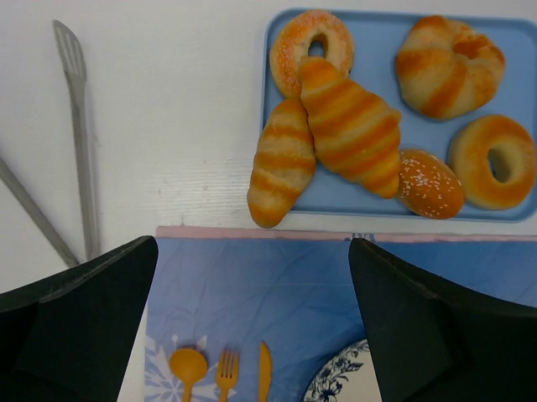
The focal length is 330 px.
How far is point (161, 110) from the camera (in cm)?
36.0
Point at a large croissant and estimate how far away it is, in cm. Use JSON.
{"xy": [352, 126], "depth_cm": 28.6}
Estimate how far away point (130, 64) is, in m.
0.361
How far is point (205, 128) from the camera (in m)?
0.360
